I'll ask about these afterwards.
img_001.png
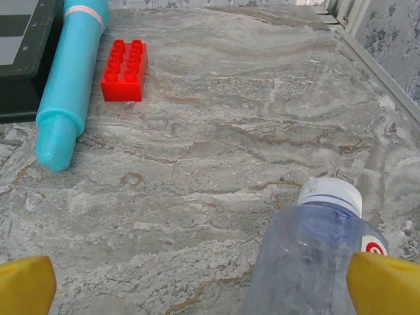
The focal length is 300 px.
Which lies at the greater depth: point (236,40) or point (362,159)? point (236,40)
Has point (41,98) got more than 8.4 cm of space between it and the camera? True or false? true
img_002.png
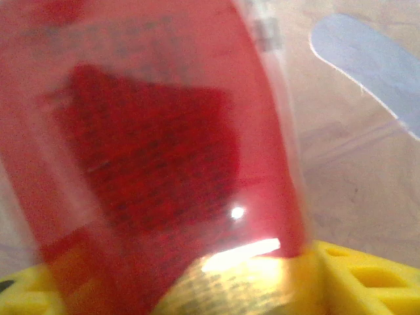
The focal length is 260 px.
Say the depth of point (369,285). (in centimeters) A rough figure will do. 7 cm
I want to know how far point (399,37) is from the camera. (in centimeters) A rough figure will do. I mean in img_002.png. 12 cm
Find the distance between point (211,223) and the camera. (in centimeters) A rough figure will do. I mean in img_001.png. 18 cm
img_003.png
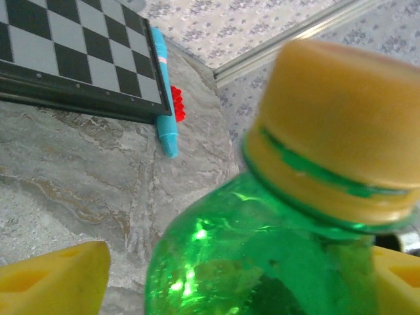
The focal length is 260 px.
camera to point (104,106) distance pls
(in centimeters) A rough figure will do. 33 cm
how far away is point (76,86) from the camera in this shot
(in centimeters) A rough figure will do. 28 cm
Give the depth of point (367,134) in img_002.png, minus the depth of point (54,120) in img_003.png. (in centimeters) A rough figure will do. -13 cm
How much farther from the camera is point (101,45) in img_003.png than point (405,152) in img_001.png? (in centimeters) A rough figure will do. 10 cm
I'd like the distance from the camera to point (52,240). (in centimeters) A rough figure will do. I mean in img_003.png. 25 cm
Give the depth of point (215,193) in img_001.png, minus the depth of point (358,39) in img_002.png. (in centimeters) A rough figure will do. 7 cm
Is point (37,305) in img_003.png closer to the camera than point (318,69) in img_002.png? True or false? true
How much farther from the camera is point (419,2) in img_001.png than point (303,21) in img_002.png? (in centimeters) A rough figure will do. 20 cm
